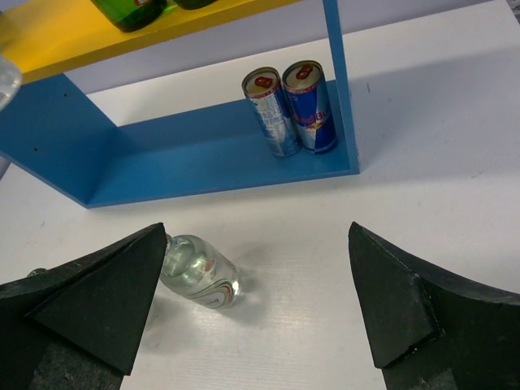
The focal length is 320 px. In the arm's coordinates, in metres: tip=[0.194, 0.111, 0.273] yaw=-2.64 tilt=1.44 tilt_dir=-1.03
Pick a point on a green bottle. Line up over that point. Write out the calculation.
Green bottle: pixel (128, 15)
Where the gripper would land: (337, 327)
Gap right in the image ≈ -0.125 m
Gap up in the image ≈ 0.230 m
Image right, in the arm's axes = (cos(yaw), sin(yaw)) = (cos(-2.64), sin(-2.64)) = (-0.877, -0.481)
Image up, in the arm's axes = (-sin(yaw), cos(yaw)) = (0.481, -0.877)
Move = gap right * image right + gap up * image up = -0.125 * (-0.877, -0.481) + 0.230 * (0.481, -0.877) = (0.220, -0.142) m
Goal = tip + move = (0.194, 0.111) + (0.220, -0.142) = (0.414, -0.031) m
Distance to move = sqrt(0.220^2 + (-0.142)^2) = 0.262 m
Already lined up (within 0.02 m)? 0.262 >= 0.02, so no
